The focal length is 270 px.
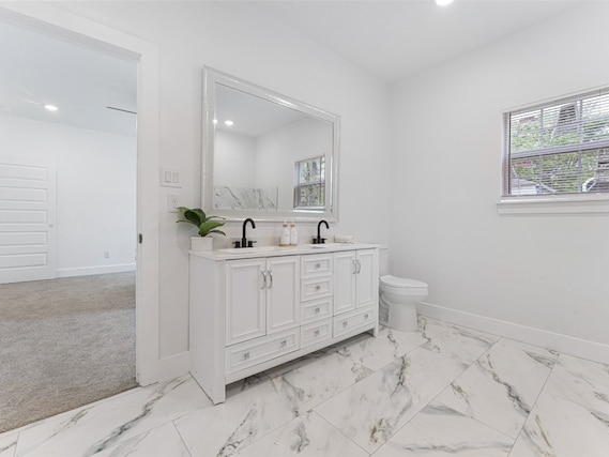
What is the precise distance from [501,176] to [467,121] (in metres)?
0.66

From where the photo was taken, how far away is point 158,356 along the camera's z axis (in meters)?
1.73

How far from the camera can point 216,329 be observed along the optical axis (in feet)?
4.96

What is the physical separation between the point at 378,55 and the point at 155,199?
258 cm

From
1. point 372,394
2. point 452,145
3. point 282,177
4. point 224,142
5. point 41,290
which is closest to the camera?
point 372,394

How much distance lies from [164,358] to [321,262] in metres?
1.21

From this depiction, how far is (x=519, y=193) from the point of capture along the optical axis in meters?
2.43

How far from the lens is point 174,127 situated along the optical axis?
70.7 inches

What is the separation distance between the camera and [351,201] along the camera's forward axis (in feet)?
9.60

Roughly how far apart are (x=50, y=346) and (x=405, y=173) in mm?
3748

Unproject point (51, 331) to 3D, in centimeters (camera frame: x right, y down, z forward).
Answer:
(-229, 93, 249)

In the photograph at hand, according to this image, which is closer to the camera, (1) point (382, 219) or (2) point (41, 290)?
(1) point (382, 219)

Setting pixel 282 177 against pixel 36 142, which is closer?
pixel 282 177

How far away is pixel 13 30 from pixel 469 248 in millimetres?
4608

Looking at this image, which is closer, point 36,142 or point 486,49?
point 486,49

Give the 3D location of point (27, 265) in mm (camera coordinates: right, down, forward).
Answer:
(-4510, 609, 4469)

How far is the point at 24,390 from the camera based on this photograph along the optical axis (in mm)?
1623

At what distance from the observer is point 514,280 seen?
2426mm

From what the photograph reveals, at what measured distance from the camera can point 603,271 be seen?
2.02 m

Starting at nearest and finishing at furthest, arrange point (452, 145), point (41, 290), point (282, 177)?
1. point (282, 177)
2. point (452, 145)
3. point (41, 290)

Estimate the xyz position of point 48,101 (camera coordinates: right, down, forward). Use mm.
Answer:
(-3583, -1788, 3842)

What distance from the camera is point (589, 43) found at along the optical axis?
206cm

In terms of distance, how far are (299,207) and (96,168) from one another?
15.6ft
